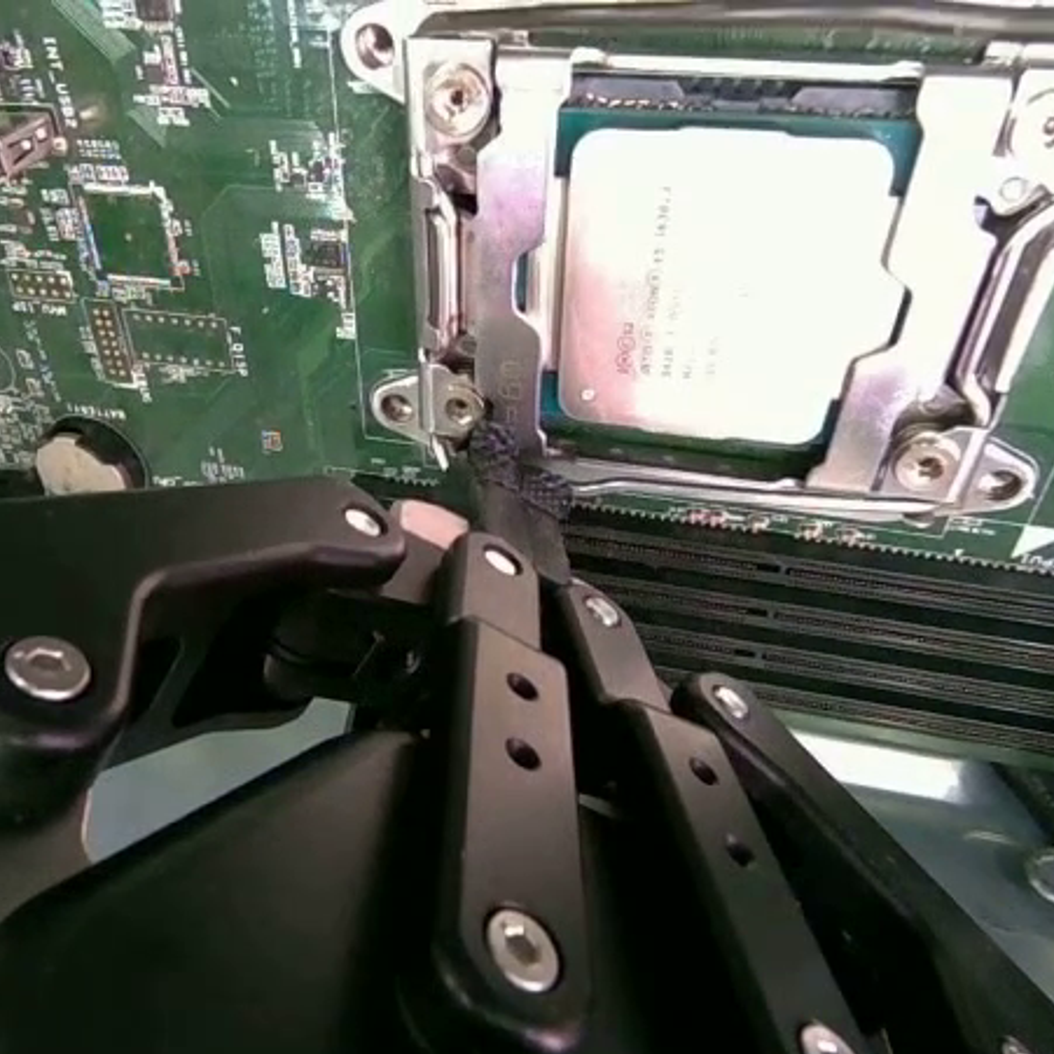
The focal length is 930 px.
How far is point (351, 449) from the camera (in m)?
0.168
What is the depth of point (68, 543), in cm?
8.6
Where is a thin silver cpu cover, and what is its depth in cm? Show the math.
Position in the image: (727, 286)
Endpoints: (567, 275), (903, 295)
Span in the image = √((903 − 567)² + (295 − 275)²) = 337 px
True span ≈ 4.3 cm
Distance = focal length × true span / span in the image = 930 × 4.3 / 337 = 11.9 cm
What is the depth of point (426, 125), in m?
0.123
